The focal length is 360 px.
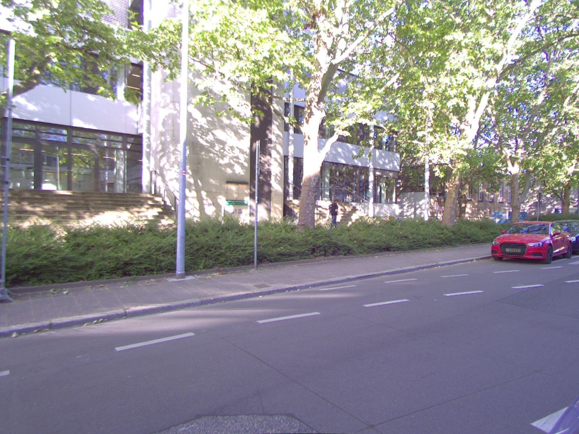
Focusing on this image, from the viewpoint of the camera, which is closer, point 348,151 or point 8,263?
point 8,263

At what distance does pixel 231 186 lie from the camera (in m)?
18.0

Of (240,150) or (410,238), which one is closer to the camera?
(410,238)

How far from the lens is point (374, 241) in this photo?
12.5 meters

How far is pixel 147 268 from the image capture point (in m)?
8.01

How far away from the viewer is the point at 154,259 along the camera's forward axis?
8150 millimetres

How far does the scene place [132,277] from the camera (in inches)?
302

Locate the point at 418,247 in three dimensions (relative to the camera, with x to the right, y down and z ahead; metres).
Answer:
(5.18, 1.17, 14.18)

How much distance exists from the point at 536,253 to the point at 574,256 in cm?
322

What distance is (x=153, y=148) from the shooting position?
17.5 meters

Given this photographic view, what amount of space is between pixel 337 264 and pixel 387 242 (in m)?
3.34

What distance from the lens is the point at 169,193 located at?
661 inches

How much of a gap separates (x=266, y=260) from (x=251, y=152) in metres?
10.0

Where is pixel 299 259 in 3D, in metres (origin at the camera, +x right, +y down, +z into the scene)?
(0.30, 1.19, 10.36)

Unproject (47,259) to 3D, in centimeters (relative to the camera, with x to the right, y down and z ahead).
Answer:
(-452, 77, 693)

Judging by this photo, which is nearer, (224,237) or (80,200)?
(224,237)

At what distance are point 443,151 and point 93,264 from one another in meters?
12.9

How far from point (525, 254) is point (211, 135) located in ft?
45.3

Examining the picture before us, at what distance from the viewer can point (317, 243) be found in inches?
428

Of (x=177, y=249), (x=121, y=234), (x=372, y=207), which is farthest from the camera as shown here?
(x=372, y=207)

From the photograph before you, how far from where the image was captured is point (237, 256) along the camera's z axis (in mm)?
9211

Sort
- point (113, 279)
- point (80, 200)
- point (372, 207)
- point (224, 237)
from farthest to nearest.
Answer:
point (372, 207), point (80, 200), point (224, 237), point (113, 279)

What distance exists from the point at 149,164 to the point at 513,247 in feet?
49.6
